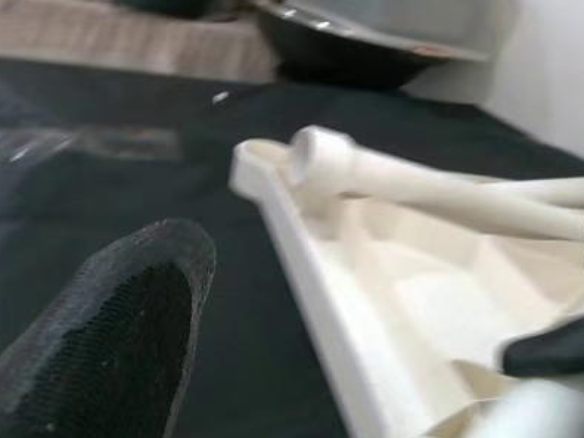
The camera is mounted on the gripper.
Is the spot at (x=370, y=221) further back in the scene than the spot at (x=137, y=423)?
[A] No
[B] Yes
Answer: [B]
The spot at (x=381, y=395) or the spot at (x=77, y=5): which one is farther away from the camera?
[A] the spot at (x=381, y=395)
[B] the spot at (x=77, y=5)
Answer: [B]
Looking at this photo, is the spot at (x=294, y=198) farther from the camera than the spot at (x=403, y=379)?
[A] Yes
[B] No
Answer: [A]
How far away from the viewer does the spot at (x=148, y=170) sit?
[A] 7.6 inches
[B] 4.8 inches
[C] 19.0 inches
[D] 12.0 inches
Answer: [C]
